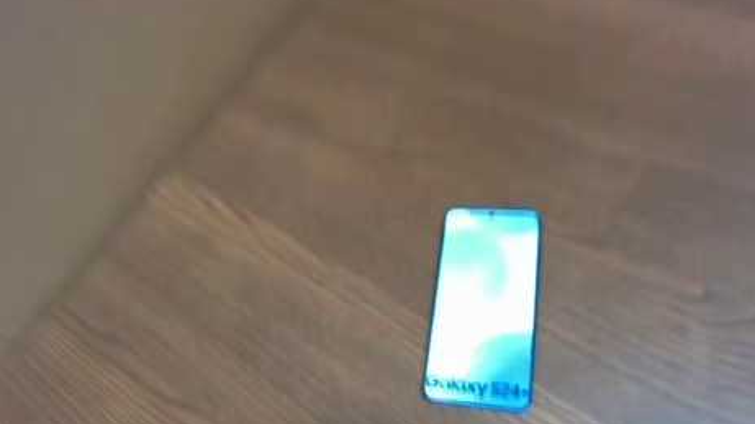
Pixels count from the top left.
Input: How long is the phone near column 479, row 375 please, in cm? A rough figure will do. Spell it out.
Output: Sixteen centimetres.
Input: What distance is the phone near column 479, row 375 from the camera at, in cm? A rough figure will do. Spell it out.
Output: Thirty-eight centimetres.
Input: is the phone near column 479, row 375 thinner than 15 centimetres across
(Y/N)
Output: Y.
